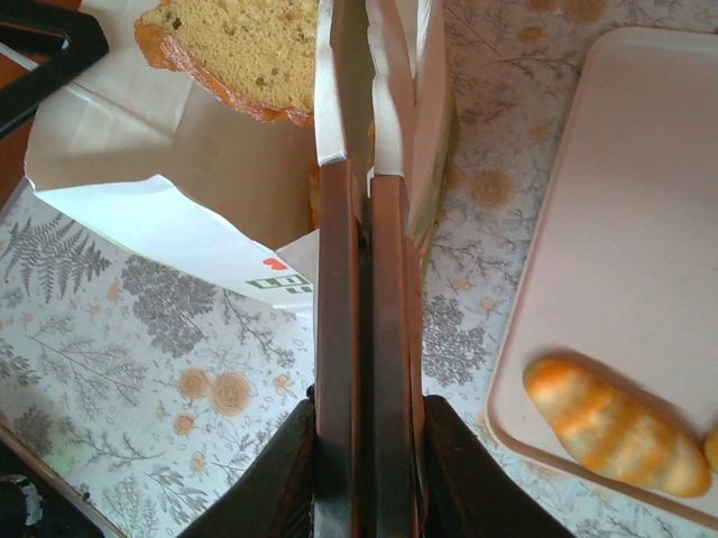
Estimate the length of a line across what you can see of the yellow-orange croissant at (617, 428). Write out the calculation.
Real size ≈ 5.8 cm
Endpoints: (590, 470), (636, 401)
Size in the image = sqrt((636 - 590)^2 + (470 - 401)^2) = 83 px
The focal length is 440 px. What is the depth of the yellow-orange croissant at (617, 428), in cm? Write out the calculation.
Depth = focal length * real size / size in the image = 440 * 5.8 / 83 = 30.7 cm
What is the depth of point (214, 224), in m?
0.176
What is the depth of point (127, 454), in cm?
41.8
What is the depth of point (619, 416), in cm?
29.6
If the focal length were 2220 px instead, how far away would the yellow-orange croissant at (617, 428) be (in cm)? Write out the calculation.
Depth = focal length * real size / size in the image = 2220 * 5.8 / 83 = 155.1 cm
